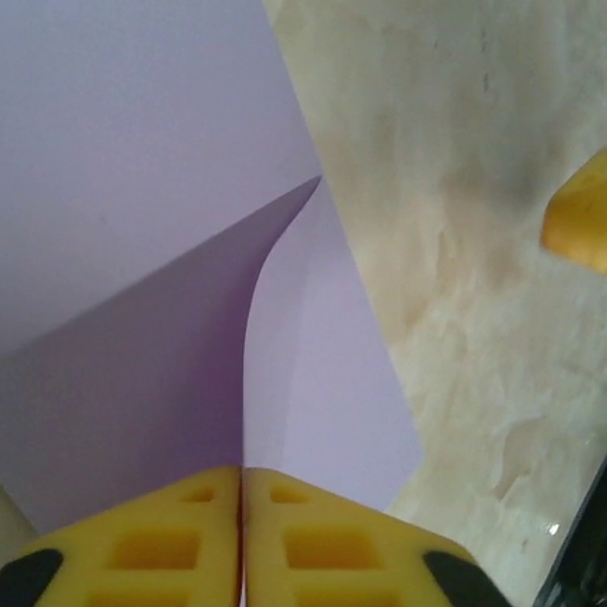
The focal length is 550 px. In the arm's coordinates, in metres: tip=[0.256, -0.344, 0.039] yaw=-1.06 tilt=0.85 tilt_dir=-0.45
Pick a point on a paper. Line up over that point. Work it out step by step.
Paper: at (59, 164)
Going straight down, the gripper lands at: (163, 462)
Offset right in the picture: about -0.023 m
Offset up in the picture: about 0.057 m
Picture right, in the arm's axes = (cos(yaw), sin(yaw)) = (cos(-1.06), sin(-1.06)) = (0.489, -0.872)
Picture up, in the arm's axes = (-sin(yaw), cos(yaw)) = (0.872, 0.489)
Move = offset right * picture right + offset up * picture up = -0.023 * (0.489, -0.872) + 0.057 * (0.872, 0.489) = (0.038, 0.048) m
Goal = tip + move = (0.256, -0.344) + (0.038, 0.048) = (0.294, -0.296) m
Distance to move = sqrt(0.038^2 + 0.048^2) = 0.061 m
Already lined up (within 0.02 m)? 0.061 >= 0.02, so no
